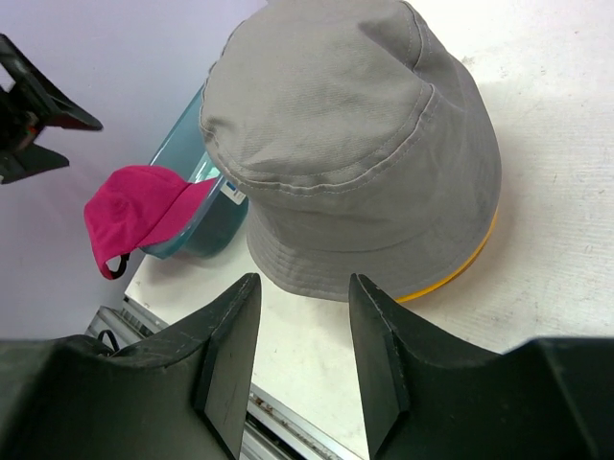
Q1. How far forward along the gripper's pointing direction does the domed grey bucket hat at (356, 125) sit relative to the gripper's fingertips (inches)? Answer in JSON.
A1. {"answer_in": 3.0}

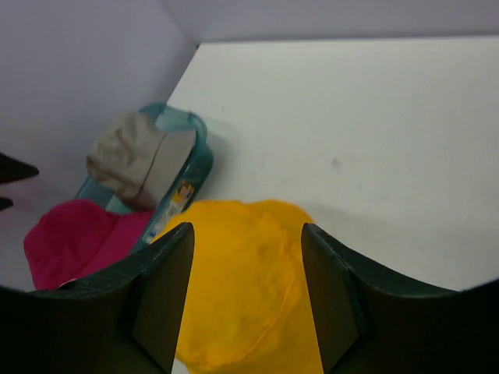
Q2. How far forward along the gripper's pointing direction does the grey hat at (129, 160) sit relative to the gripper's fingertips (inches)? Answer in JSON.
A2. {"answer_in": 11.2}

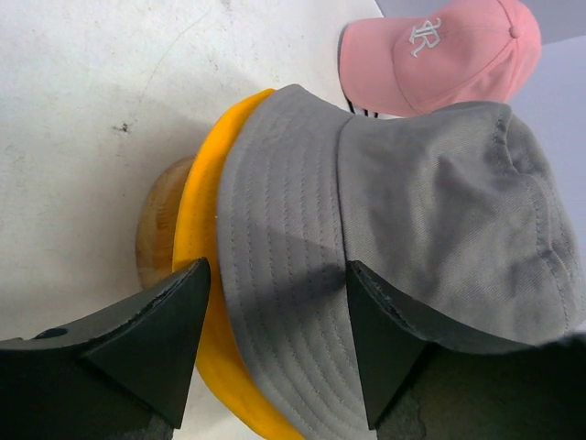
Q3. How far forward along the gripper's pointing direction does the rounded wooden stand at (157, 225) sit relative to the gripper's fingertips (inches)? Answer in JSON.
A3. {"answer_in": 2.6}

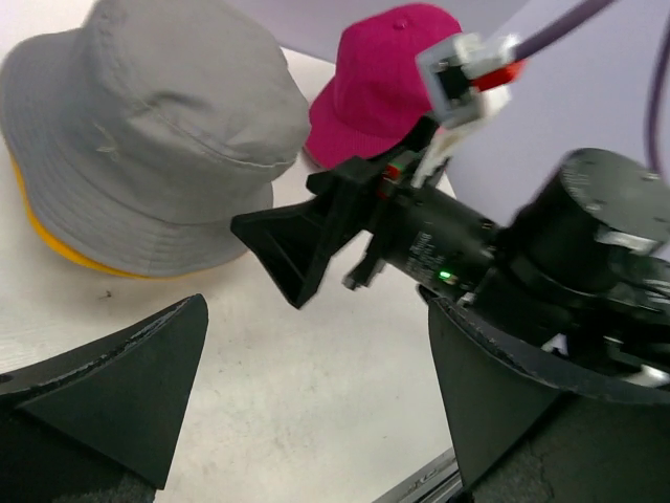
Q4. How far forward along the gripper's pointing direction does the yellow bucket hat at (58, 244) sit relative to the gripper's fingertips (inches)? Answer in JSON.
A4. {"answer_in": 4.2}

